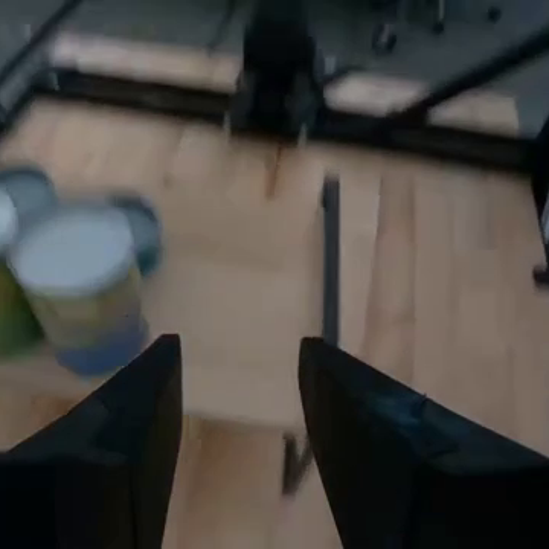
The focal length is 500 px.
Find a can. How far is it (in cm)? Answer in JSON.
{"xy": [73, 261], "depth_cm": 26.1}
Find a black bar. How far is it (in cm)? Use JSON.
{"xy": [511, 58], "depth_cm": 55.5}
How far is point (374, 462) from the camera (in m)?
0.072
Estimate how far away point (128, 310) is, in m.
0.279
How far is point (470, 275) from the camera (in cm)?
56.3
